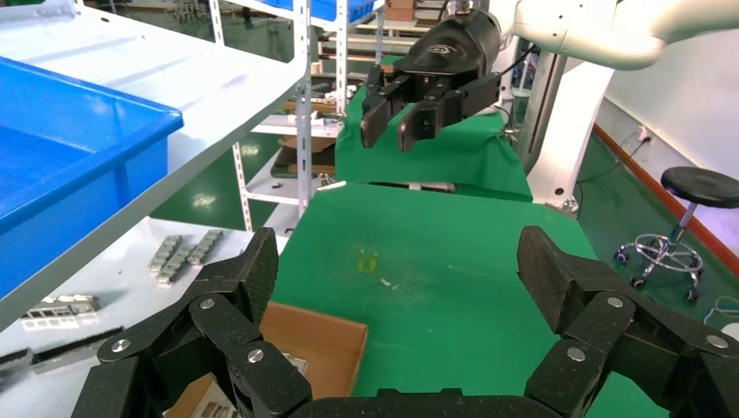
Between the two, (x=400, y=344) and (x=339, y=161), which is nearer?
(x=400, y=344)

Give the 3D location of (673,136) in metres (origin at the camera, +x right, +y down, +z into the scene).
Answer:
(2.095, -0.536, 2.598)

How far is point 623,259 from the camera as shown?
2071 millimetres

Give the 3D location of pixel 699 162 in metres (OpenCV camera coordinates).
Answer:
(2.073, -0.324, 2.367)

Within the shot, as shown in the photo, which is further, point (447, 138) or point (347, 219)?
point (447, 138)

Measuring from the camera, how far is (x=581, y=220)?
239.3cm

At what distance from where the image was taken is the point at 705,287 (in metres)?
1.949

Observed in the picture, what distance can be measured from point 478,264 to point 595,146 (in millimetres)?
3365

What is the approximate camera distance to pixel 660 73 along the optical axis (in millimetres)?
2783

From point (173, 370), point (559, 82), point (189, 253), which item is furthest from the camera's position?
point (559, 82)

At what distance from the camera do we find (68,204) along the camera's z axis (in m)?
0.263

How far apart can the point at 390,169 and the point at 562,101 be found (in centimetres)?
89.8

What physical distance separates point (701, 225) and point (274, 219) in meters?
2.543

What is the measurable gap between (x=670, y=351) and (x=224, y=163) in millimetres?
2804

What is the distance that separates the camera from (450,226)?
31.73 inches

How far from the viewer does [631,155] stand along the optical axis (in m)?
3.001

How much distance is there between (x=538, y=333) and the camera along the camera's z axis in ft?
1.899

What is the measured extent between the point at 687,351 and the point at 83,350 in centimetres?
80.1

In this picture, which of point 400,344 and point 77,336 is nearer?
point 400,344

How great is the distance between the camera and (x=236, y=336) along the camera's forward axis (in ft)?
0.306

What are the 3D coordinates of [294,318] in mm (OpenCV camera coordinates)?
(-104, 145, 524)

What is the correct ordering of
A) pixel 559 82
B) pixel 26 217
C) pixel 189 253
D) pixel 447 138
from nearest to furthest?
pixel 26 217 → pixel 189 253 → pixel 447 138 → pixel 559 82

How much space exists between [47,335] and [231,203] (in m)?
1.624
